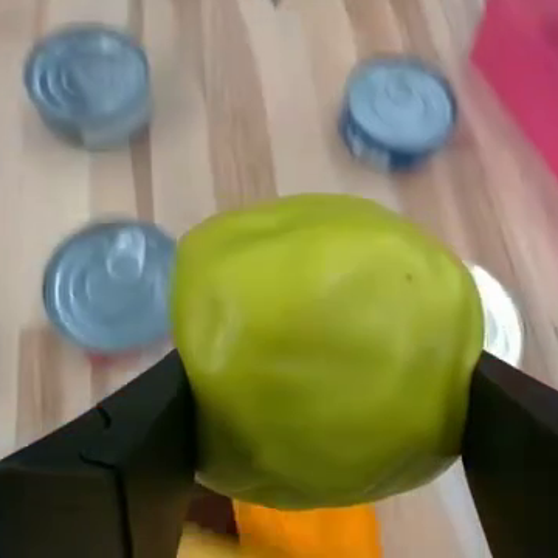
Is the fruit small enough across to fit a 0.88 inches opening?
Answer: No.
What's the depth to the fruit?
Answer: 3.1 inches.
